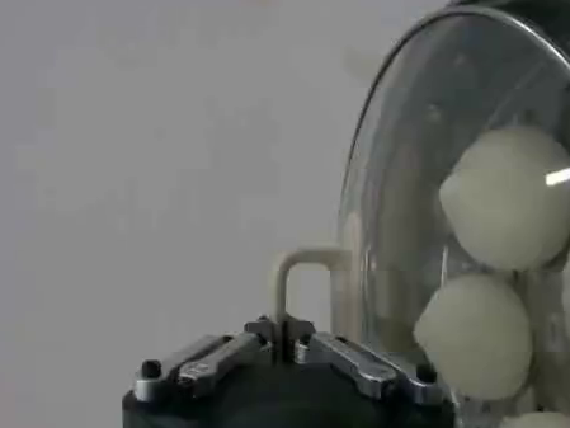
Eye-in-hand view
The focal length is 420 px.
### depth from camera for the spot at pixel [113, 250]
21.2 in.

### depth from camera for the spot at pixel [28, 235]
20.8 in.

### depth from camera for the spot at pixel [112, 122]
22.4 in.

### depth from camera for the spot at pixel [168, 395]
4.7 in.

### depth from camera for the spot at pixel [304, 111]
23.6 in.

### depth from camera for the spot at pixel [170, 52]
23.5 in.

